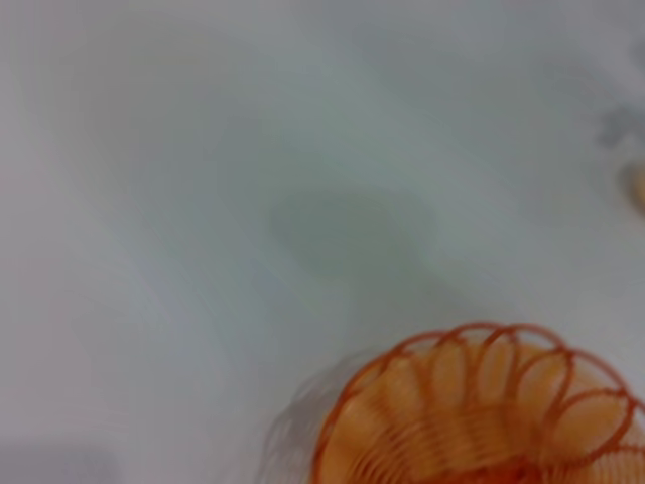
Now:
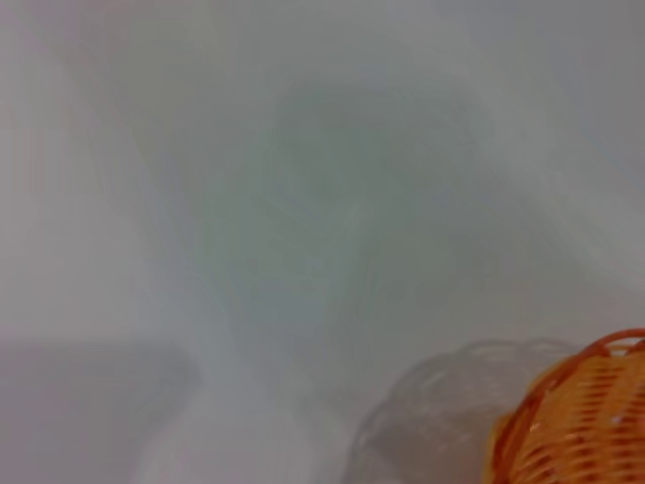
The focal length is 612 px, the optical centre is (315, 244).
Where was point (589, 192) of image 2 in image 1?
[498, 227]
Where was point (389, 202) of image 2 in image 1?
[347, 230]
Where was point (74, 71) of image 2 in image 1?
[119, 134]
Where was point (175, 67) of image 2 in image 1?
[191, 133]
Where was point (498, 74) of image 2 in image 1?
[429, 142]
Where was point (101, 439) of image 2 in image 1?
[137, 383]
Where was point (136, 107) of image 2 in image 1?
[163, 160]
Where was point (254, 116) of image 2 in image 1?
[247, 168]
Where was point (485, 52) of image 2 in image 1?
[420, 127]
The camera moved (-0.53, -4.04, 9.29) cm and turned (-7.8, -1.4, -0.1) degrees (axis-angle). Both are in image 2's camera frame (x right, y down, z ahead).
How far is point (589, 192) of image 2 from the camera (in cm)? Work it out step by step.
In image 1: (498, 227)
Lens distortion: small
With the camera's turn undone = (498, 227) rotated by (7.8, 1.4, 0.1) degrees = (517, 143)
Disparity in x = 517 − 589 = -72 px
Pixels from centre = 517 − 315 = 202 px
Depth = (focal length × move right − pixels from centre × move ahead) ÷ disparity = (612 × (-0.53) − 202 × 9.29) ÷ (-72) = (-324.36 − 1876.58) ÷ (-72) = -2200.94 ÷ (-72) = 30.6 cm
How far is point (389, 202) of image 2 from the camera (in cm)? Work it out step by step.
In image 1: (347, 230)
Lens distortion: small
With the camera's turn undone = (347, 230) rotated by (7.8, 1.4, 0.1) degrees = (363, 146)
Disparity in y = 146 − 202 = -56 px
Pixels from centre = 146 − 244 = -98 px
Depth = (focal length × move down − pixels from centre × move ahead) ÷ disparity = (612 × (-4.04) − (-98) × 9.29) ÷ (-56) = (-2472.48 − (-910.42)) ÷ (-56) = -1562.06 ÷ (-56) = 27.9 cm
